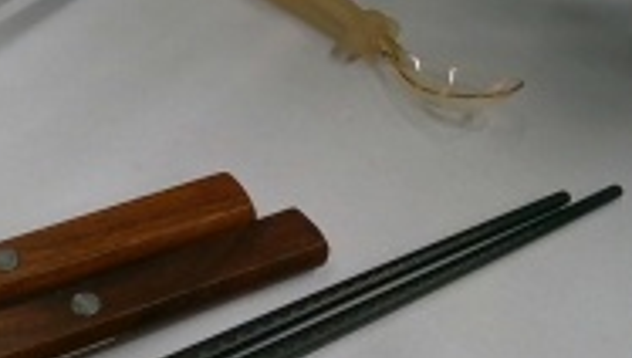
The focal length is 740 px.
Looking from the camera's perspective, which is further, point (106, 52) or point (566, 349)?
point (106, 52)

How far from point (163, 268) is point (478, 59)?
0.541 feet

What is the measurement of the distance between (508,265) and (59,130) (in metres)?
0.13

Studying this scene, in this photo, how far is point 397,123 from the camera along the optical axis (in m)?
0.24

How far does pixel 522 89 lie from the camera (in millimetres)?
273

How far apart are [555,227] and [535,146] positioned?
1.48 inches

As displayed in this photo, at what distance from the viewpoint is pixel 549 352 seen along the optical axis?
0.605ft

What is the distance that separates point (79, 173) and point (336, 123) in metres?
0.08

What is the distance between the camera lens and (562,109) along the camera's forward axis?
10.65 inches

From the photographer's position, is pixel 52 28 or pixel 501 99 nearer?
pixel 52 28

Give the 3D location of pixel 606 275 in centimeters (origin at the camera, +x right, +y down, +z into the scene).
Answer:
(7.8, 2.7, 21.1)

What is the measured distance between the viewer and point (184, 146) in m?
0.20

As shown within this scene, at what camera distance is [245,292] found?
0.17 meters

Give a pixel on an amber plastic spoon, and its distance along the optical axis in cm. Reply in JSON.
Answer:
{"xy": [339, 8], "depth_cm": 26.3}

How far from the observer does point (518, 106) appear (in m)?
0.27

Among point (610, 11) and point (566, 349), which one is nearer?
point (566, 349)

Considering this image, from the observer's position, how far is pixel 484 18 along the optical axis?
12.12 inches

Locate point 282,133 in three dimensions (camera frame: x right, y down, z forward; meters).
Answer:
(-0.011, -0.013, 0.221)
